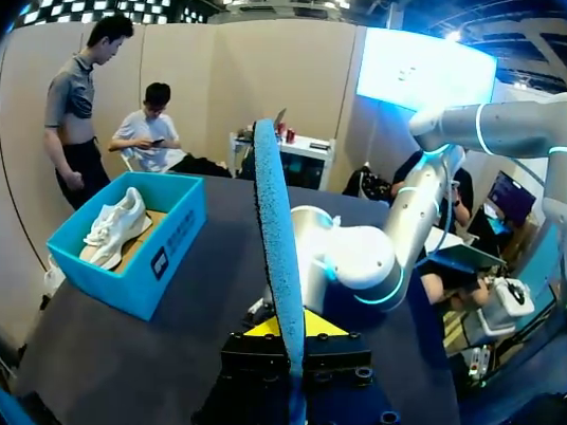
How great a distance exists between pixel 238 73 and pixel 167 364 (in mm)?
2411

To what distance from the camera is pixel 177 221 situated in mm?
466

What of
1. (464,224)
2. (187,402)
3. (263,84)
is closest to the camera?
(187,402)

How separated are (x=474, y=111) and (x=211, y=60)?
2.518 metres

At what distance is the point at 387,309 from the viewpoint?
0.343 m

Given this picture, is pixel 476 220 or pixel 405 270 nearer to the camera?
pixel 405 270

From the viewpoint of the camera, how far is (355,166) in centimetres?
201.9

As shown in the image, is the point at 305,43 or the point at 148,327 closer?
the point at 148,327

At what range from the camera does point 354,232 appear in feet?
1.079

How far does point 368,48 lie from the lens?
1.343 meters

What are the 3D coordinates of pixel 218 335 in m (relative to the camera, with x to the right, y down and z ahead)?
(-0.126, 0.228, 0.362)

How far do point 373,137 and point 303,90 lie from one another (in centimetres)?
79.8

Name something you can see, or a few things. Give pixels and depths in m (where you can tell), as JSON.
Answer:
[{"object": "insole", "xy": [276, 232]}, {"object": "shoebox", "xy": [131, 248], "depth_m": 0.502}]

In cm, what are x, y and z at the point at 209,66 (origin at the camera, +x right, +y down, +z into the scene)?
(-82.3, -160.8, 197.5)

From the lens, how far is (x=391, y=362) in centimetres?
32.9

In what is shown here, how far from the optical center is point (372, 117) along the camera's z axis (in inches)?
69.20

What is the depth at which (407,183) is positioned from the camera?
421mm

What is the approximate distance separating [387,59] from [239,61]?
56.50 inches
